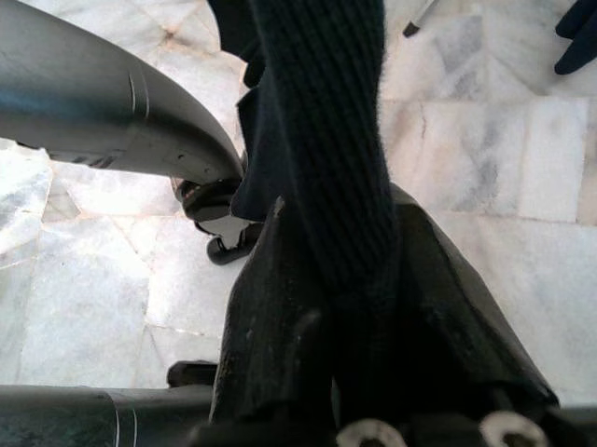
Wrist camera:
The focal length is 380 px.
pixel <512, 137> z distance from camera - 0.834 meters
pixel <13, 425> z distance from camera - 0.233 meters
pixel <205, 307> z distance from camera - 0.786 meters
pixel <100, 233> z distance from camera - 0.880 meters
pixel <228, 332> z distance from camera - 0.061 meters
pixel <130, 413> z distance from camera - 0.293 meters
